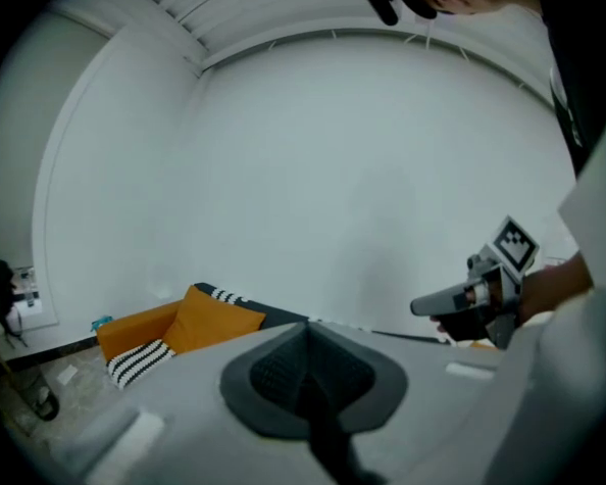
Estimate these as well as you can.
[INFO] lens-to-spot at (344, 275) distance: 27 in
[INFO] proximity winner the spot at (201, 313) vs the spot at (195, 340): the spot at (195, 340)
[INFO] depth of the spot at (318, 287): 28 in
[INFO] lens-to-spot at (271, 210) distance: 31 in
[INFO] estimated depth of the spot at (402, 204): 25 in
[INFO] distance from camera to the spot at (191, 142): 39 in
